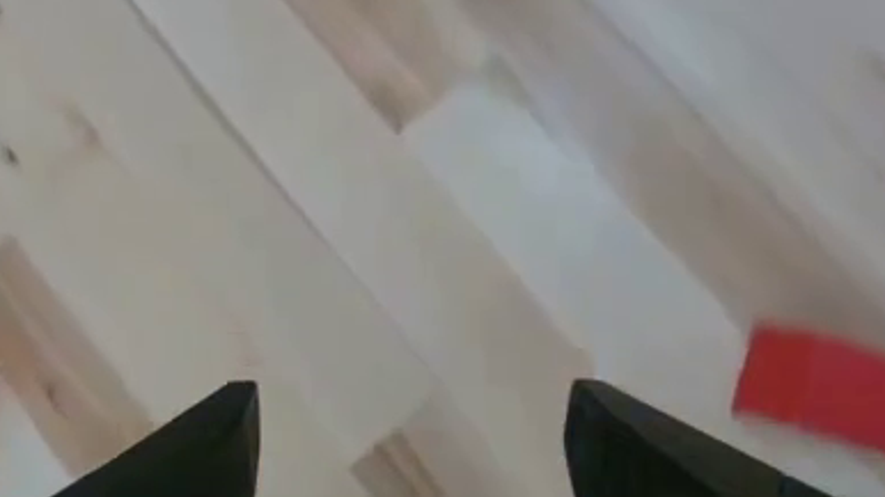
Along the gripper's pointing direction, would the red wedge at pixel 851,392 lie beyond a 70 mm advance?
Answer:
Yes.
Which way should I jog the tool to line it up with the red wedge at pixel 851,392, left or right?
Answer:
Right.
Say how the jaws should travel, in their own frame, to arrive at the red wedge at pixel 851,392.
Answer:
Right: 142 mm / down: 53 mm / forward: 103 mm.
